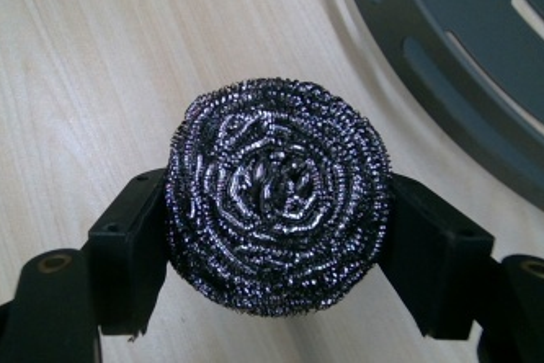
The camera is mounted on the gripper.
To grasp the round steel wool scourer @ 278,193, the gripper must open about 0.045 meters.
